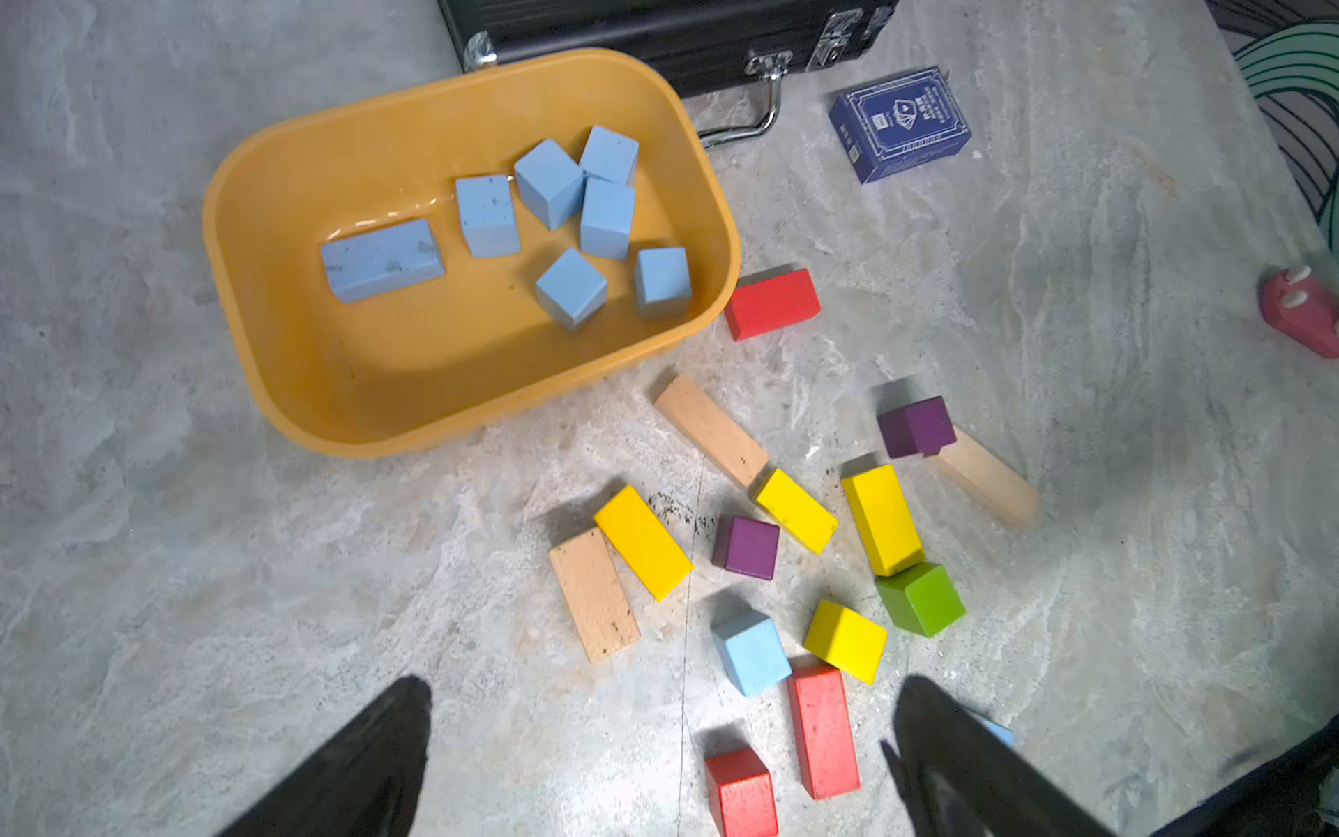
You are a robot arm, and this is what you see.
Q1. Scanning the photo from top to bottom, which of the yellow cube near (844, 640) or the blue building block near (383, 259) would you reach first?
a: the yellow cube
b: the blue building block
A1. b

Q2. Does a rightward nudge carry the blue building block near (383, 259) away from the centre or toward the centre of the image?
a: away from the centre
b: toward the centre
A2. b

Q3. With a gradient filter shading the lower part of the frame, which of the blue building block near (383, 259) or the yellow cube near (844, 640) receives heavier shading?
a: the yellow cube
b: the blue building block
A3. a

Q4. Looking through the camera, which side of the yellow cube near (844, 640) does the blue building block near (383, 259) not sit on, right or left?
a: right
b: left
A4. a

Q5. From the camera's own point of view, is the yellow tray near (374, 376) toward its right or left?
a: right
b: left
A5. b

